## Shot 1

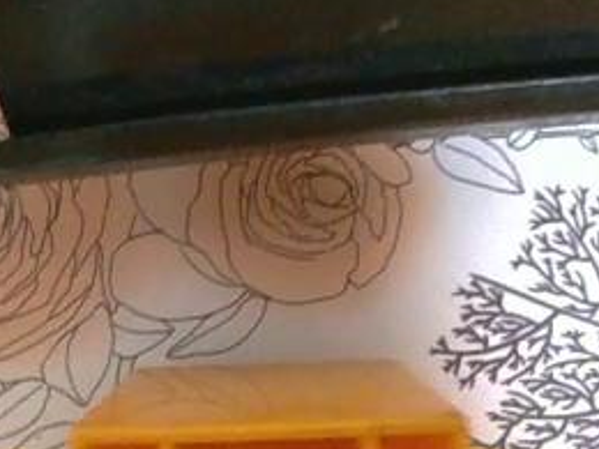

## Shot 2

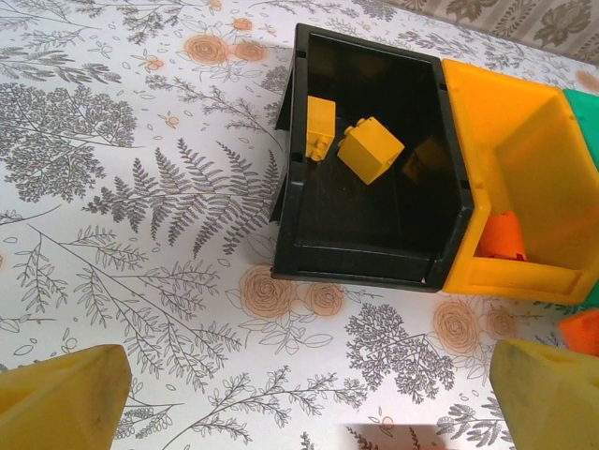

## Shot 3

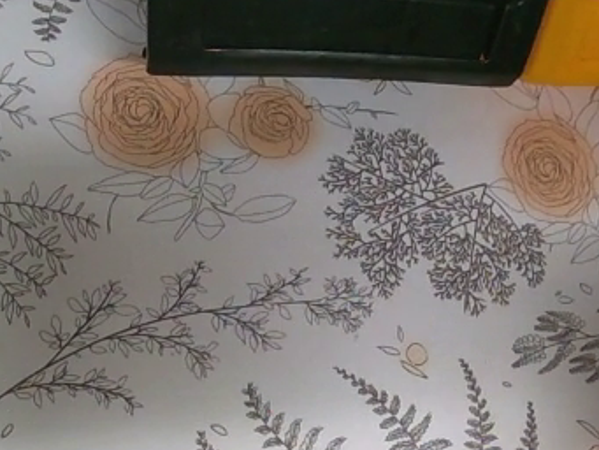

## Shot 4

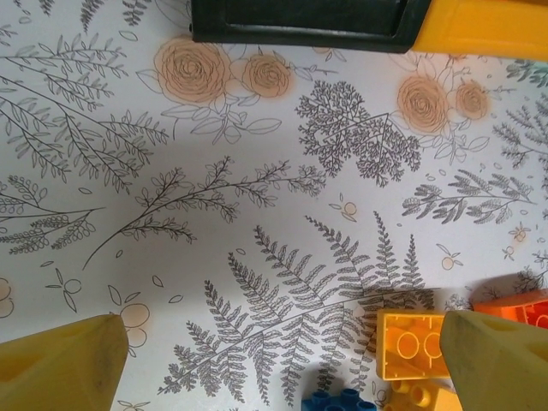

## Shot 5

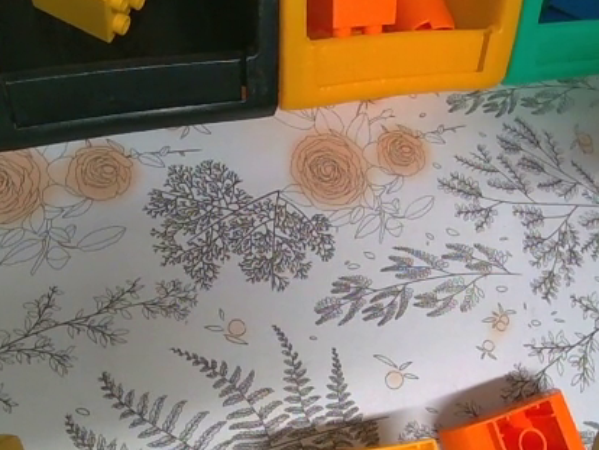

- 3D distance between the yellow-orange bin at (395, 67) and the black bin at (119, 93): 122 millimeters
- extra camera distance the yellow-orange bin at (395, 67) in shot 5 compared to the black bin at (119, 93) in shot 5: 39 millimeters
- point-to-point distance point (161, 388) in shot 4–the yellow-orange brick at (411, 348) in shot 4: 124 millimeters
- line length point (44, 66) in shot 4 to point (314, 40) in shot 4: 134 millimeters
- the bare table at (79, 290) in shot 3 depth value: 198 millimeters
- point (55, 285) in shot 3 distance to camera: 197 millimeters
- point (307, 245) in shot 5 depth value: 260 millimeters
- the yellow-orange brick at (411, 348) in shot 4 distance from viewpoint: 169 millimeters
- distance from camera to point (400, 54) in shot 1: 80 millimeters
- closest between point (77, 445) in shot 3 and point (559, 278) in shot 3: point (77, 445) in shot 3
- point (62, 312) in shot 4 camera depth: 148 millimeters
